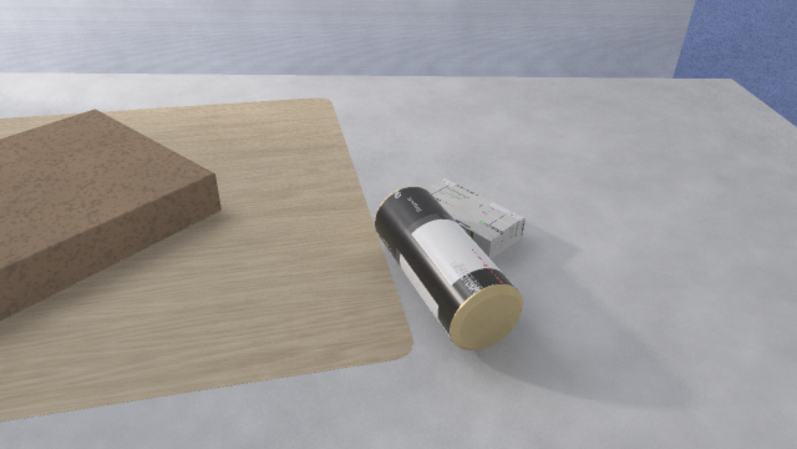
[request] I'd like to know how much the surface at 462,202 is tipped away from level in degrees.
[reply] 0 deg
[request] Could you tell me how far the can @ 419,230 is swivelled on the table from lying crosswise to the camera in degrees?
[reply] 66 deg
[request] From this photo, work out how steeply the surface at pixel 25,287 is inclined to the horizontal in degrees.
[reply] 90 deg
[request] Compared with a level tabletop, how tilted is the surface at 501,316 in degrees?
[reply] 90 deg
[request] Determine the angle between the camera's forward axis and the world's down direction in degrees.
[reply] 55 deg
